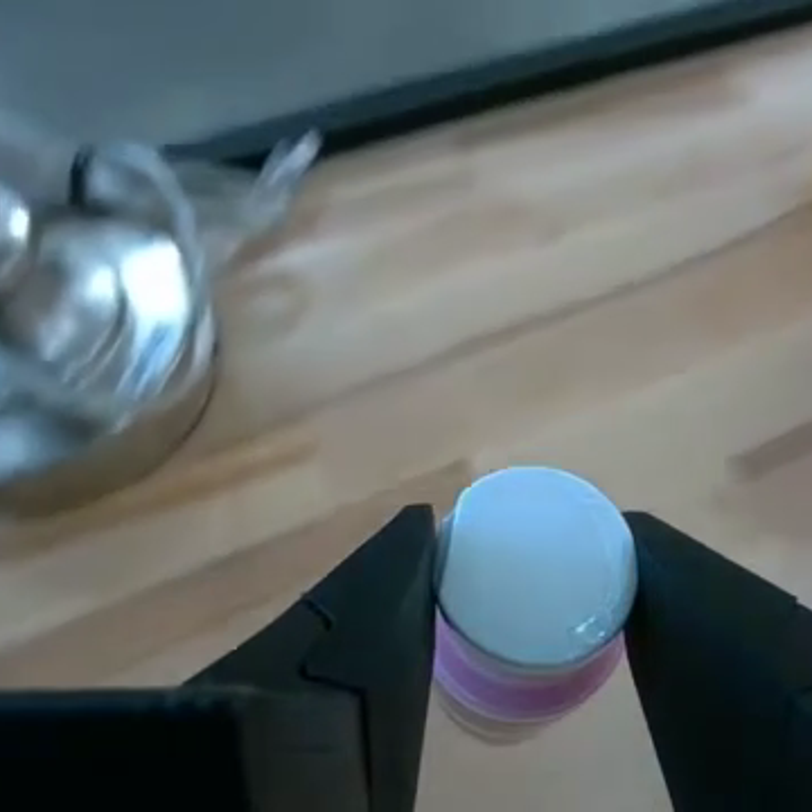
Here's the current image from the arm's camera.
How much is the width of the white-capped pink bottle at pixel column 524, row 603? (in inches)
~0.9 in
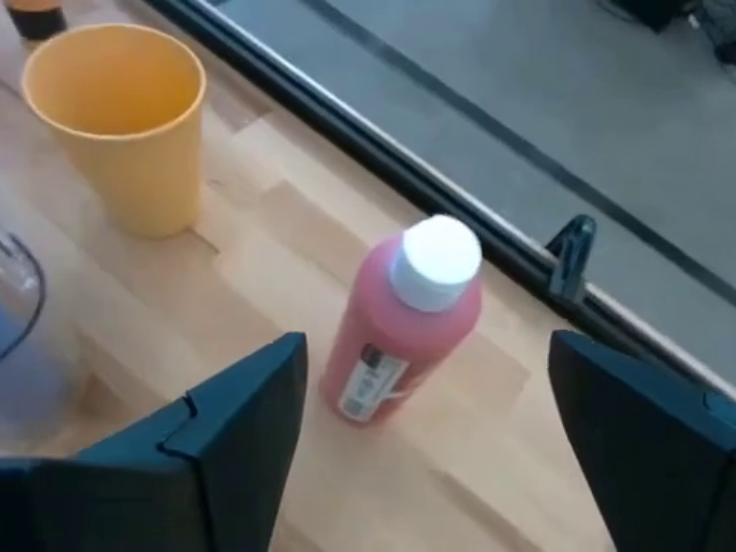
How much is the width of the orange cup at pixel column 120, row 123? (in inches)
~3.2 in
